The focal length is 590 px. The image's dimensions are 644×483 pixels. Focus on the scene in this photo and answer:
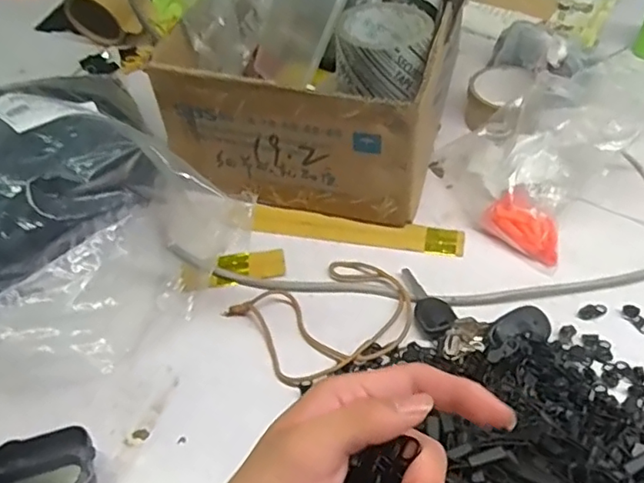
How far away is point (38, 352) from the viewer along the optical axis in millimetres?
516

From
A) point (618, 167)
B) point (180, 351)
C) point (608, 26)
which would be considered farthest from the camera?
point (608, 26)

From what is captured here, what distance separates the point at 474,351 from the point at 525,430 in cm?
9.8

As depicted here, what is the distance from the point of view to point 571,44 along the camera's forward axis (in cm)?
71.2

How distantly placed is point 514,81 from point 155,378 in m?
0.516

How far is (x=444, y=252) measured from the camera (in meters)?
0.567

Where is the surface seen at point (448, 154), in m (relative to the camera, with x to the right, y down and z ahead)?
(0.141, -0.096, 0.650)

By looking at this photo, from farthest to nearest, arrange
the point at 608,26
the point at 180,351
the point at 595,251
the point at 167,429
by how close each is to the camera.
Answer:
1. the point at 608,26
2. the point at 595,251
3. the point at 180,351
4. the point at 167,429

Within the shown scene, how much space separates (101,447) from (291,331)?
0.172 metres

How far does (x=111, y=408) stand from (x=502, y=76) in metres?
0.549

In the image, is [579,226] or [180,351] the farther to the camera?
[579,226]

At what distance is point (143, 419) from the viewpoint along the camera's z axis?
0.467 m

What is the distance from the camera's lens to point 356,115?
19.82 inches

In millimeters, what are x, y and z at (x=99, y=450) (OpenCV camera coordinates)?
(-164, 154, 441)

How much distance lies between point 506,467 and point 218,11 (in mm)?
474

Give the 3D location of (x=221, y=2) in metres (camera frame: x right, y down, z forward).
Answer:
(-0.097, -0.233, 0.579)

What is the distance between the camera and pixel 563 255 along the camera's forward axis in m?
0.556

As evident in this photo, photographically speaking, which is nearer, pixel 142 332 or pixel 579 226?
pixel 142 332

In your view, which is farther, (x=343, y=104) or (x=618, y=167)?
(x=618, y=167)

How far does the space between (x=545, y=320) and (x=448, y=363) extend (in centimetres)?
9.7

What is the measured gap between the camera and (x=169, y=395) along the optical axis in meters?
0.481

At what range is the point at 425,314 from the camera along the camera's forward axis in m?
0.506

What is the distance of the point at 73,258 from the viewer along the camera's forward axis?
0.460 m
